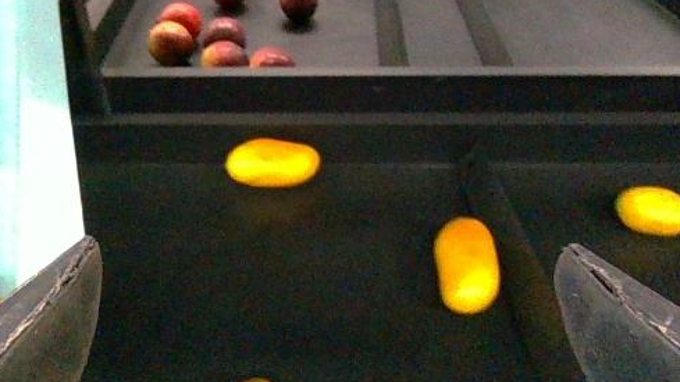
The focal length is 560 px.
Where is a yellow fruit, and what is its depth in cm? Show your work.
Location: (651, 210)
Endpoints: (656, 186), (656, 234)
Span in pixels = 234 - 186 = 48 px
Real span ≈ 5.8 cm
Depth = focal length * real span / span in pixels = 560 * 5.8 / 48 = 67.7 cm
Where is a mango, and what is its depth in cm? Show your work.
Location: (466, 256)
Endpoints: (436, 270), (497, 260)
Span in pixels = sqrt((497 - 436)^2 + (270 - 260)^2) = 62 px
Real span ≈ 6.4 cm
Depth = focal length * real span / span in pixels = 560 * 6.4 / 62 = 57.8 cm
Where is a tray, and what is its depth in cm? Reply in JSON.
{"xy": [395, 20], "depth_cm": 105.0}
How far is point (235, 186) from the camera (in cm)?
74.5
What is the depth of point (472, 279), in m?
0.567
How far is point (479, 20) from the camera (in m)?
1.061
